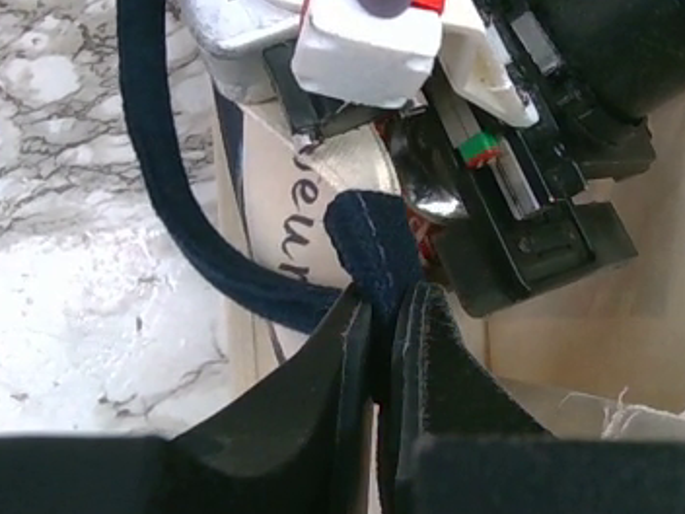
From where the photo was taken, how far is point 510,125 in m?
0.169

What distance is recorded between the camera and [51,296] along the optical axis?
0.350m

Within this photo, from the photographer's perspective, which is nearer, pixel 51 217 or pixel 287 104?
pixel 287 104

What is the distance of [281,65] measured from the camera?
129 mm

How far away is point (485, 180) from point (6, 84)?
0.855 feet

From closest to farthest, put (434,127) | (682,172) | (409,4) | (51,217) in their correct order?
(409,4) → (434,127) → (682,172) → (51,217)

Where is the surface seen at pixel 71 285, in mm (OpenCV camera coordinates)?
(-118, 12, 352)

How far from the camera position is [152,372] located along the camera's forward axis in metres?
0.356

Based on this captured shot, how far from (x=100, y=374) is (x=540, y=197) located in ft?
0.806

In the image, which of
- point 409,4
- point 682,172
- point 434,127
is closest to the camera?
point 409,4

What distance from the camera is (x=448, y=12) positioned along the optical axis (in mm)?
155

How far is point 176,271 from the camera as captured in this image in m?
0.361

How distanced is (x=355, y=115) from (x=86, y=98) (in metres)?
0.250

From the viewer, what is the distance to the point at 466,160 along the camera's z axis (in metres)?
0.170

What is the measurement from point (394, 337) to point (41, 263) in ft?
0.900

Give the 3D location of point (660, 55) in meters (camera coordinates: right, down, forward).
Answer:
(0.073, -0.046, 0.167)

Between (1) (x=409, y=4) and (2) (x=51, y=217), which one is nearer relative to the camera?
(1) (x=409, y=4)

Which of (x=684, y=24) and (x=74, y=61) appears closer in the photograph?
(x=684, y=24)

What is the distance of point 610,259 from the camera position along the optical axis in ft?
0.650

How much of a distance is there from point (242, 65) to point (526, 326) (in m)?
0.251

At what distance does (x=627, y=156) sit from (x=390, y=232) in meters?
0.093

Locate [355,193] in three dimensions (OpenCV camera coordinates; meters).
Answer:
(0.002, -0.011, 0.136)

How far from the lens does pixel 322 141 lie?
5.76 inches
